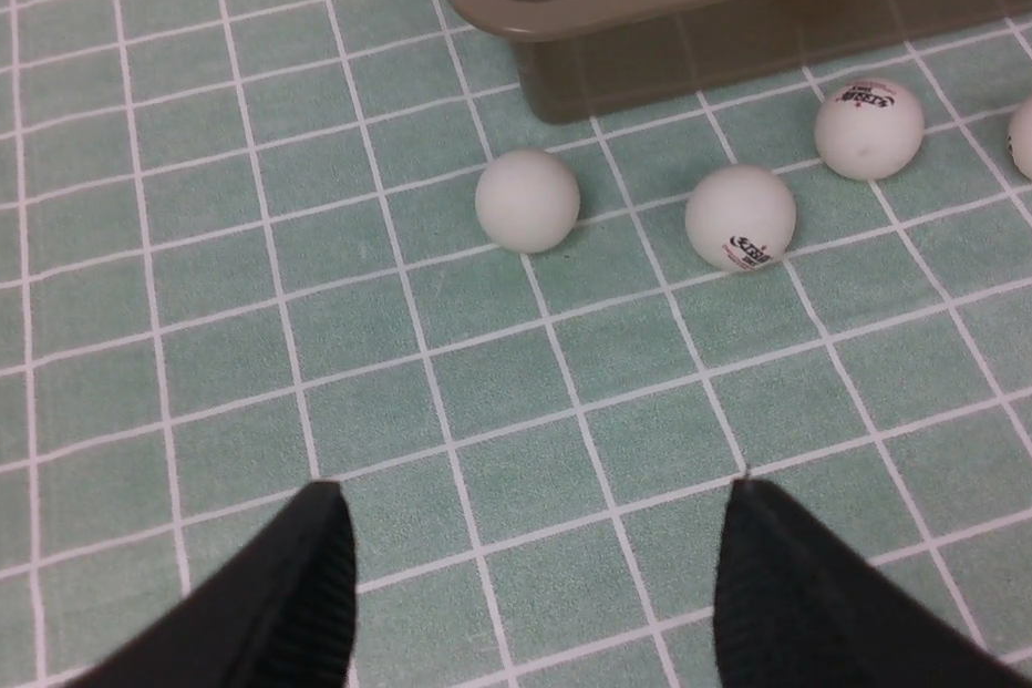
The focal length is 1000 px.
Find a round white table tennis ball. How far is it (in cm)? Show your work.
Position in the image: (742, 215)
Edge pixels: (685, 218), (795, 218)
Size in pixels = 795 - 685 = 110 px
Real size ~ 3.9 cm
Depth = focal length * real size / size in pixels = 1000 * 3.9 / 110 = 35.5 cm
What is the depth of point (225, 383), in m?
0.371
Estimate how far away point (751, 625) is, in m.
0.103
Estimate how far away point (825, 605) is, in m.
0.086
